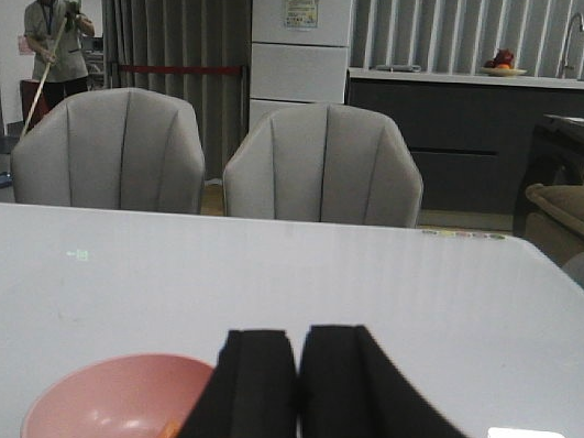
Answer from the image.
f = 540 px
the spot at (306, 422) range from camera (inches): 3.6
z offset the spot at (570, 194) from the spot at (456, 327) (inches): 36.9
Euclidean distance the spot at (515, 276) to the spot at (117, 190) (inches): 41.1
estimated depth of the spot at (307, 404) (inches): 3.8
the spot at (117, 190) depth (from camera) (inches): 56.6
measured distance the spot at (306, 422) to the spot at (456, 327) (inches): 21.6
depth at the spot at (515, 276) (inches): 29.6
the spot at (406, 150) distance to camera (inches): 50.9
